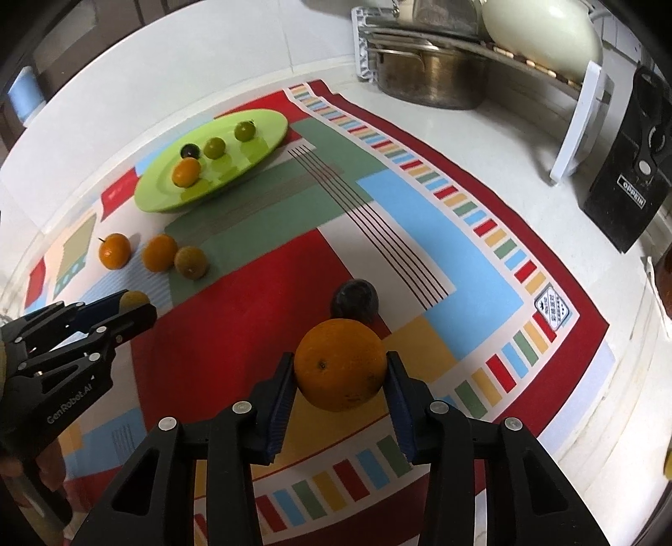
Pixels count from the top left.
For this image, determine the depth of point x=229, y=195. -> about 22.9 cm
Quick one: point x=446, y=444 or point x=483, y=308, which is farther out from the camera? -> point x=483, y=308
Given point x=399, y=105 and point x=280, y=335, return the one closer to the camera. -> point x=280, y=335
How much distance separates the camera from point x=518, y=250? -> about 17.0 cm
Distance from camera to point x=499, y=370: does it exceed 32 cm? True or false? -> false
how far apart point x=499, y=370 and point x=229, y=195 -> about 27.0 cm
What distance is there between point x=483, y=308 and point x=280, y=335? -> about 13.2 cm
